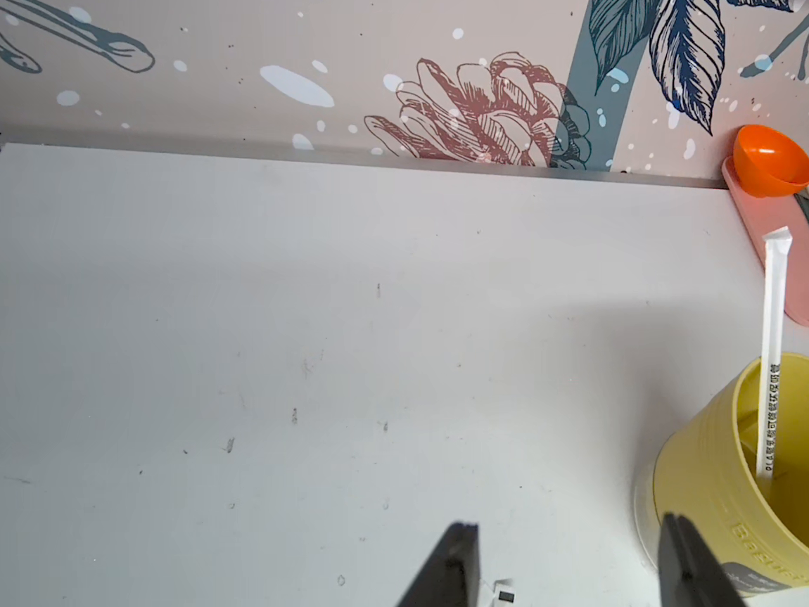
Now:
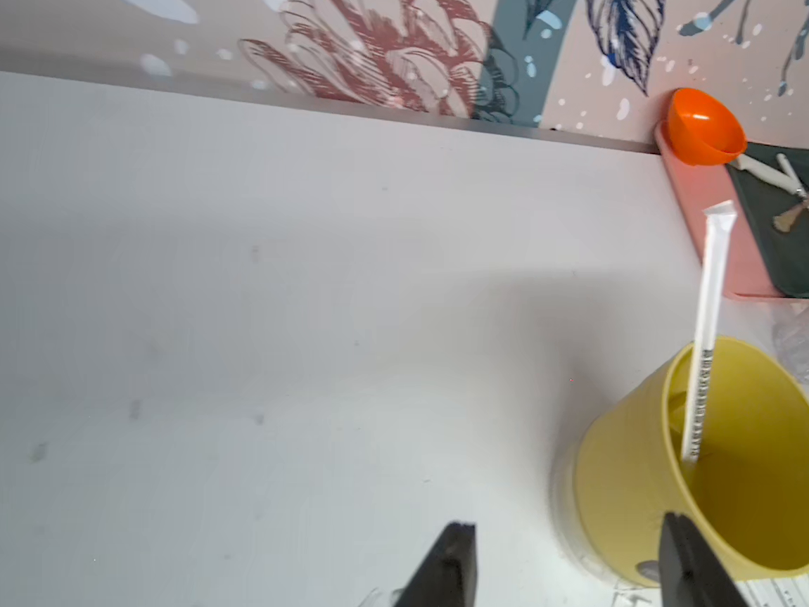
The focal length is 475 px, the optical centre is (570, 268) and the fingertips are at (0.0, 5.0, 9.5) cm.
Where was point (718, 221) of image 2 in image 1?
[775, 245]
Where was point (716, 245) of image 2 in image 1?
[775, 266]
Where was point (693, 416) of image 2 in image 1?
[766, 431]
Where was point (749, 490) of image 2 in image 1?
out of view
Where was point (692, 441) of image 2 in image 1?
[766, 456]
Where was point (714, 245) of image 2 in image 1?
[773, 266]
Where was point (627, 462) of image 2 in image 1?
[702, 476]
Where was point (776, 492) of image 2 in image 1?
out of view
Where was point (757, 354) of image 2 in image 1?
out of view
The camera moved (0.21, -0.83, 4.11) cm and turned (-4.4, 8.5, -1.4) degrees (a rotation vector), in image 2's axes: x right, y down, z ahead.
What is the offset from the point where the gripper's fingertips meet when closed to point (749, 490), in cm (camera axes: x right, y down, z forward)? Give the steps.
Match in image 1: out of view, so can't triangulate
Estimated depth: about 31.2 cm
Right of the camera: about 11.8 cm
Down from the camera: about 13.7 cm
Offset = (right, down, depth) - fingertips = (11.8, 13.7, 31.2) - (0.0, 5.0, 9.5) = (11.8, 8.7, 21.7) cm
Would closing now pinch that exact spot? no
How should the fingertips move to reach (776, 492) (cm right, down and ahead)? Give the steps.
Match in image 1: out of view, so can't triangulate
Estimated depth: about 29.3 cm
Right of the camera: about 12.8 cm
Down from the camera: about 13.0 cm
Offset = (right, down, depth) - fingertips = (12.8, 13.0, 29.3) - (0.0, 5.0, 9.5) = (12.8, 8.0, 19.8) cm
Would closing now pinch that exact spot? no
